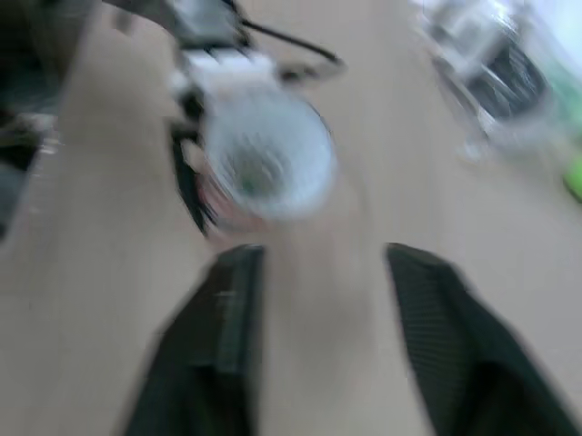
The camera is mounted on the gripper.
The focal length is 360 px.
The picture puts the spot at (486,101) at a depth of 47 centimeters.
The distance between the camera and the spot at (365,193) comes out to 37 centimeters.
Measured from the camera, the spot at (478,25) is 48 centimeters away.
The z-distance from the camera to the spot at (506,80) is 45 centimeters.
